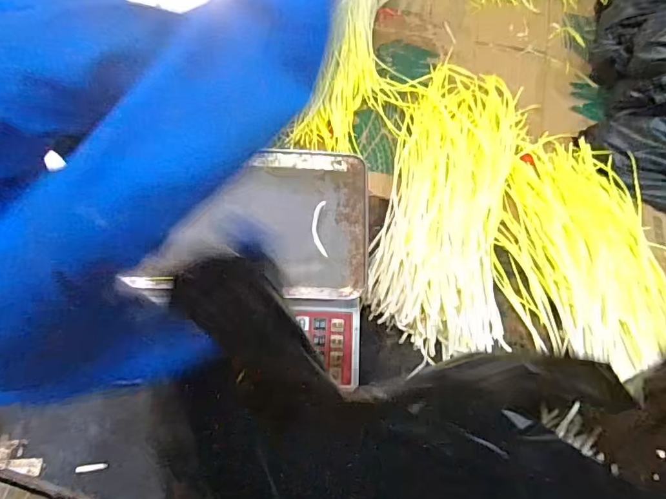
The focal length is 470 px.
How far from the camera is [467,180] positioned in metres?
0.737

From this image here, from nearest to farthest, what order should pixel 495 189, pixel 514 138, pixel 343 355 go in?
pixel 343 355
pixel 495 189
pixel 514 138

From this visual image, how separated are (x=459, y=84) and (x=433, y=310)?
49.7 cm

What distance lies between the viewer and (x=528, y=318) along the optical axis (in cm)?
66.2

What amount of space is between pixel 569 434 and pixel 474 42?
2.813 feet

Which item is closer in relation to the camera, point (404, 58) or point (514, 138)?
point (514, 138)

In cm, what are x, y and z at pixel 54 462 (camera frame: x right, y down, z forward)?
(-31.0, 23.8, 52.4)

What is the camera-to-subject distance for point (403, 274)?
25.80 inches

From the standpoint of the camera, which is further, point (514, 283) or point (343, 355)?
point (514, 283)

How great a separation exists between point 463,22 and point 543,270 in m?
0.663

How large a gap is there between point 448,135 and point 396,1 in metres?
0.507

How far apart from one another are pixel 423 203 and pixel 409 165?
9.7cm

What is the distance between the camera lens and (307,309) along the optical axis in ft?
1.863

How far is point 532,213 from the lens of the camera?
72.6cm

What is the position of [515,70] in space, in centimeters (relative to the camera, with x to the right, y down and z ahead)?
(38.3, -37.6, 98.8)

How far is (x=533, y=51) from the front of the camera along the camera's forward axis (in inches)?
39.88

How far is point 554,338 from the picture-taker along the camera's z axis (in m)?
0.642

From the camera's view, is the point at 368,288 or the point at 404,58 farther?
the point at 404,58

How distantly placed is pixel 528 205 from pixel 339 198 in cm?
31.3

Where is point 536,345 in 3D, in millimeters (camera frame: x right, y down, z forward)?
(279, 131, 644)

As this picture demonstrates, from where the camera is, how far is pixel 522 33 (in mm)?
1047

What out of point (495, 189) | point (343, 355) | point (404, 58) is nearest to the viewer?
point (343, 355)

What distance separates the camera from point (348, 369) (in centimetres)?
56.9
